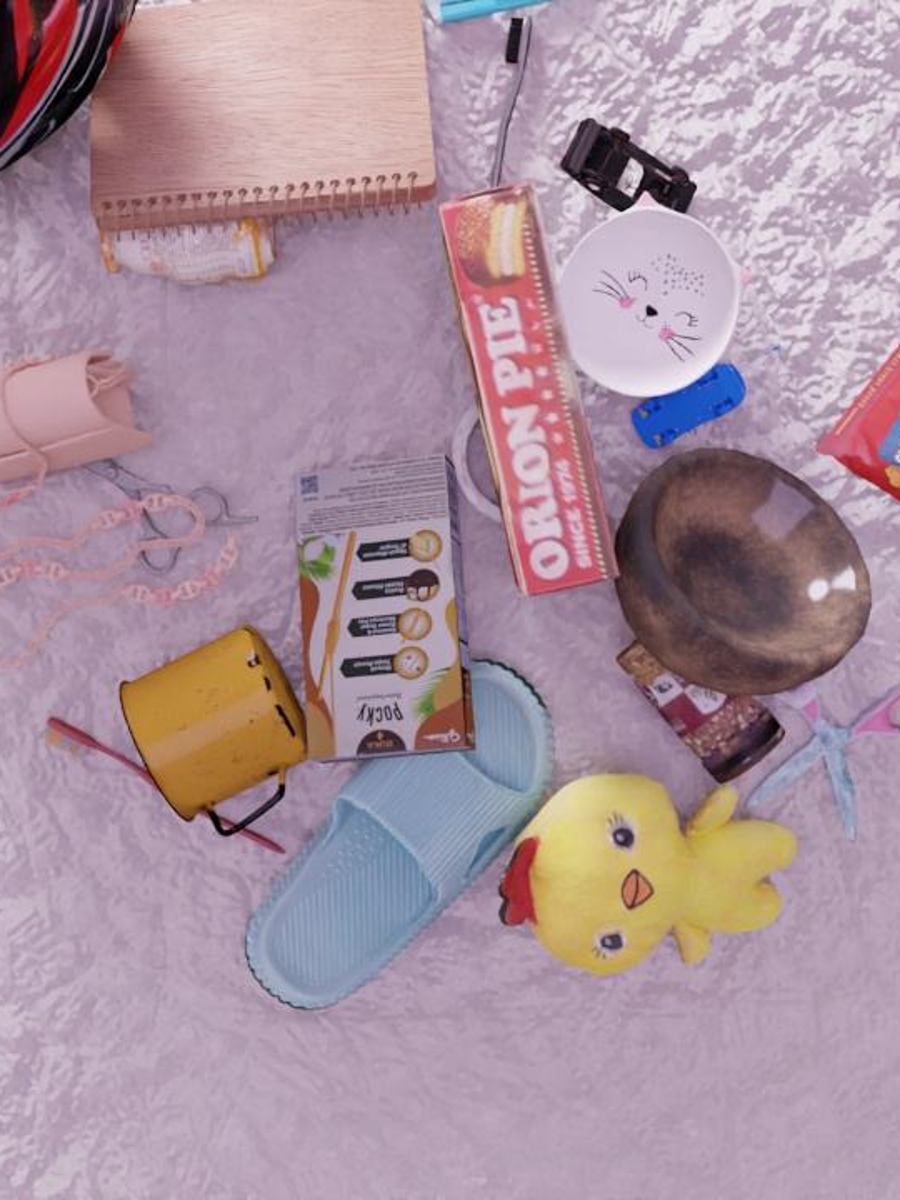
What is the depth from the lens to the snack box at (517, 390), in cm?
93.5
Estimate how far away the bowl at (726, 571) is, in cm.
95.0
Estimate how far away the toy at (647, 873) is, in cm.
99.3
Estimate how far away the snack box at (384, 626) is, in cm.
97.5
